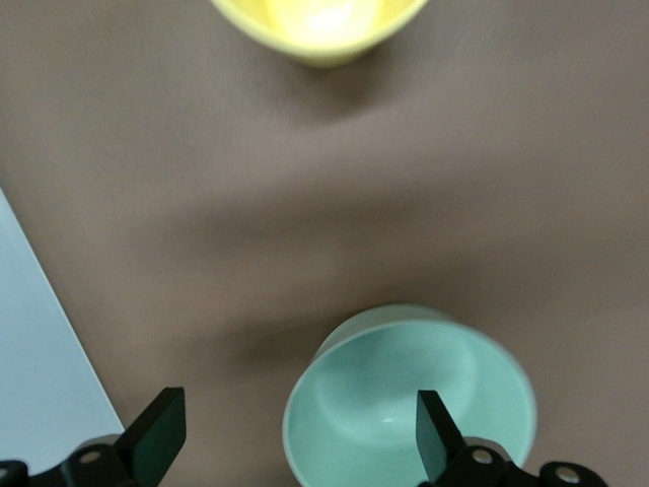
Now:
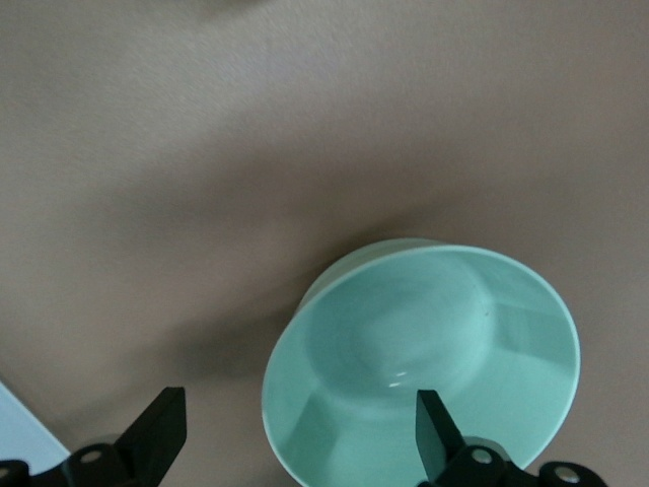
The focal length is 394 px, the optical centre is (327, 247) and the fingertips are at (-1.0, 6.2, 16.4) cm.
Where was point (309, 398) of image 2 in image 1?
[321, 423]
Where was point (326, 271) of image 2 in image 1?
[348, 320]
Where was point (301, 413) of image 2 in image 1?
[314, 433]
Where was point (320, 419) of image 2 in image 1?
[327, 441]
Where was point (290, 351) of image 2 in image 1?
[312, 382]
